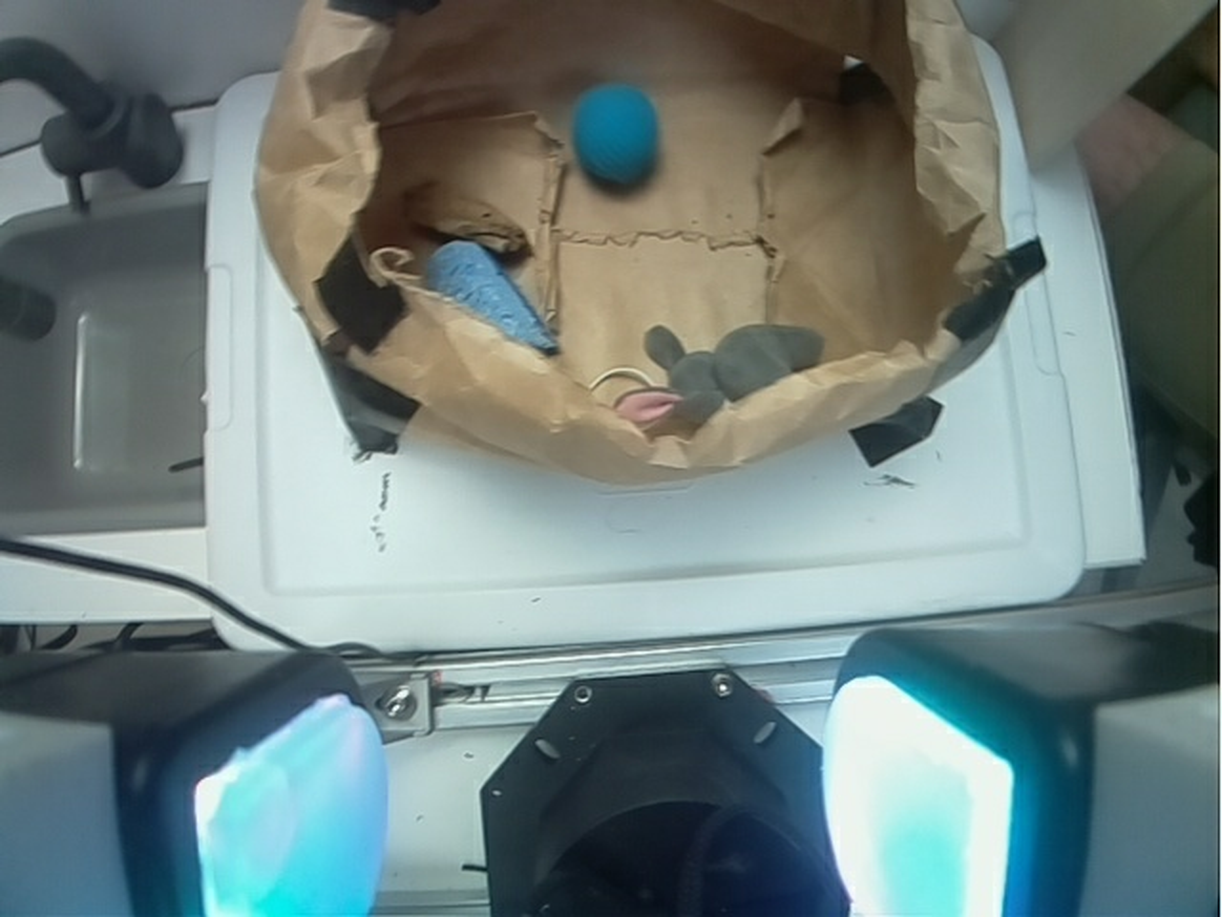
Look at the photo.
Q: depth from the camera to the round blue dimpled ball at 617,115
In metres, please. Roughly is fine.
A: roughly 0.28 metres
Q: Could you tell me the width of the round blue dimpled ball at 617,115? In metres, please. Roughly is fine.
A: roughly 0.04 metres
